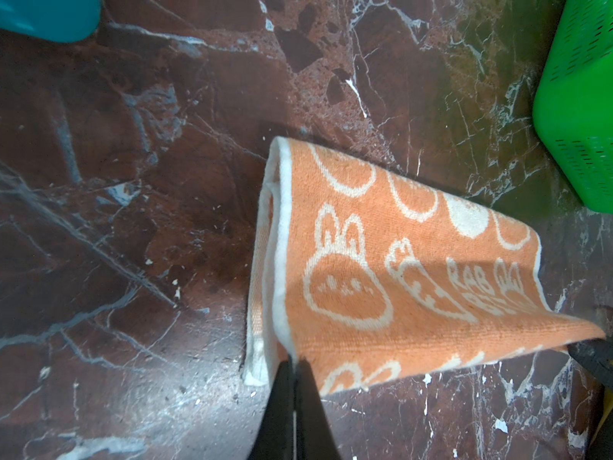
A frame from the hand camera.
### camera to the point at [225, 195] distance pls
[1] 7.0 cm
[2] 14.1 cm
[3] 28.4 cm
[2]

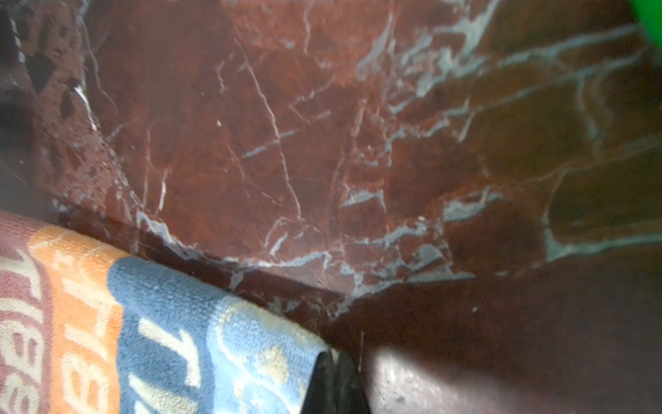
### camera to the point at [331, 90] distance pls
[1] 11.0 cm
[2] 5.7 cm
[1]

